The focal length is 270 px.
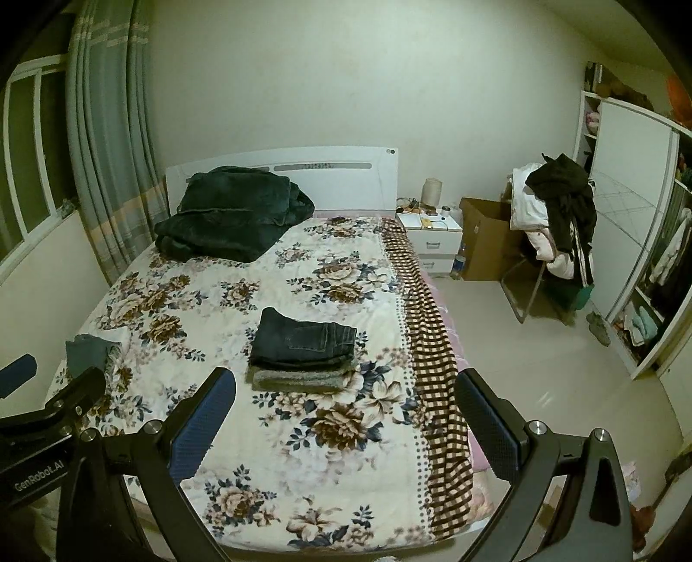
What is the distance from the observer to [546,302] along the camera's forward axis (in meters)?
1.78

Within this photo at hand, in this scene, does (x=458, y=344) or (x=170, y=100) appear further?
(x=170, y=100)

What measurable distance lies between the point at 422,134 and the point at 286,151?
0.93m

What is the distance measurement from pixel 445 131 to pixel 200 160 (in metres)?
1.75

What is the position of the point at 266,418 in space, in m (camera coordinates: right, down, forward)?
(-0.215, 0.333, 0.623)

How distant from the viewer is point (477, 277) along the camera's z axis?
189.1 centimetres

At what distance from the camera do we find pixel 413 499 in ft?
1.55

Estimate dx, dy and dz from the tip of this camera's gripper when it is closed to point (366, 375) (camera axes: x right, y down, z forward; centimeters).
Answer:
(5.4, 20.0, 61.1)

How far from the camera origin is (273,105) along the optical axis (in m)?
1.35

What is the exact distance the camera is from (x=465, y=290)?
1860mm

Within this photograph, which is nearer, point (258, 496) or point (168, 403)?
point (258, 496)

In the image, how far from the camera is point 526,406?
1.11 metres

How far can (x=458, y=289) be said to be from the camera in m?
1.87

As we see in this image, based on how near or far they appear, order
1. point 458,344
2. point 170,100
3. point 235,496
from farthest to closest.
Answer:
1. point 170,100
2. point 458,344
3. point 235,496

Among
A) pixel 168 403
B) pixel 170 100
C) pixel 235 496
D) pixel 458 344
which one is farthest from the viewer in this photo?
pixel 170 100

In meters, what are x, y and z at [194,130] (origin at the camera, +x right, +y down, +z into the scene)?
(-1.069, -1.141, 1.366)

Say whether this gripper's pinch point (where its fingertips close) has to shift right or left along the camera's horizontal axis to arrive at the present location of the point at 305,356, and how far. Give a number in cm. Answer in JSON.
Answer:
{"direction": "left", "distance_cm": 10.9}

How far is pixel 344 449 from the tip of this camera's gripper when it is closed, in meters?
0.56

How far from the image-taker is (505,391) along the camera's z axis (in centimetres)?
120.6

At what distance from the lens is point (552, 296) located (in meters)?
1.75

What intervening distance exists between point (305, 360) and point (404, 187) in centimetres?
155.4

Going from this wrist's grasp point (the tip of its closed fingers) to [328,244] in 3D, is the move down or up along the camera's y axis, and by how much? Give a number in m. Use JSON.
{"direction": "up", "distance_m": 0.288}

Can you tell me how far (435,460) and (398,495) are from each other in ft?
0.43

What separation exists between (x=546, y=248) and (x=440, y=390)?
3.931 ft

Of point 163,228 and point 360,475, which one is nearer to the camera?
point 360,475

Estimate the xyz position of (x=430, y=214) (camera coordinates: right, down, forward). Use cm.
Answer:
(60.8, -57.4, 179.3)

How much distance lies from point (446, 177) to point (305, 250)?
1229 mm
